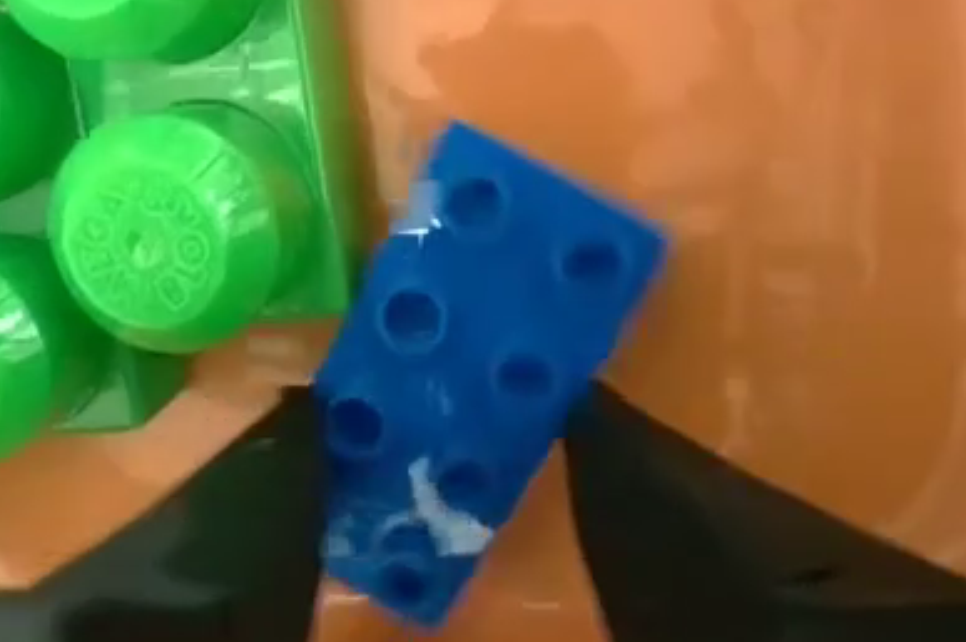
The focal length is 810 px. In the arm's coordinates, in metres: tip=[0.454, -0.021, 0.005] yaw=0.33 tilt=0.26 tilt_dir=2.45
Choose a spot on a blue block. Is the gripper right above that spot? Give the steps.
Blue block: at (474, 379)
Spot straight below the gripper: (450, 437)
Offset right in the picture ≈ 0.003 m
Offset up in the picture ≈ 0.012 m
Picture right, in the arm's axes = (cos(yaw), sin(yaw)) = (cos(0.33), sin(0.33)) = (0.946, 0.324)
Picture up, in the arm's axes = (-sin(yaw), cos(yaw)) = (-0.324, 0.946)
Move = offset right · picture right + offset up · picture up = 0.003 · (0.946, 0.324) + 0.012 · (-0.324, 0.946) = (-0.001, 0.012) m
Target = tip + move = (0.454, -0.021) + (-0.001, 0.012) = (0.453, -0.009) m
Distance to move = √((-0.001)² + 0.012²) = 0.012 m
Lined up (within 0.02 m)? 0.012 < 0.02, so yes
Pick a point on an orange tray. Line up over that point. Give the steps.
Orange tray: at (768, 138)
Spot straight below the gripper: (450, 437)
Offset right in the picture ≈ 0.039 m
Offset up in the picture ≈ 0.040 m
Picture right, in the arm's axes = (cos(yaw), sin(yaw)) = (cos(0.33), sin(0.33)) = (0.946, 0.324)
Picture up, in the arm's axes = (-sin(yaw), cos(yaw)) = (-0.324, 0.946)
Move = offset right · picture right + offset up · picture up = 0.039 · (0.946, 0.324) + 0.040 · (-0.324, 0.946) = (0.024, 0.050) m
Target = tip + move = (0.454, -0.021) + (0.024, 0.050) = (0.478, 0.029) m
Distance to move = √(0.024² + 0.050²) = 0.055 m
Lined up already (within 0.02 m)? 0.055 ≥ 0.02, so no
